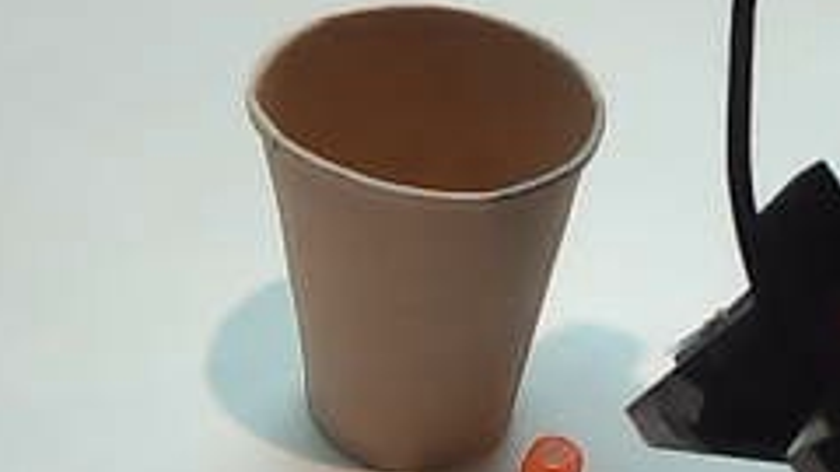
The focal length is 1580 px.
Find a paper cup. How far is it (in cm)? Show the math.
Location: (432, 134)
Edge pixels: (405, 10), (492, 445)
Size in pixels = sqrt((492 - 405)**2 + (445 - 10)**2) = 444 px
Real size ~ 10.6 cm
Depth = focal length * real size / size in pixels = 1580 * 10.6 / 444 = 37.7 cm
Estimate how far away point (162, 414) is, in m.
0.39
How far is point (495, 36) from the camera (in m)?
0.37
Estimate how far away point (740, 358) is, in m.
0.30
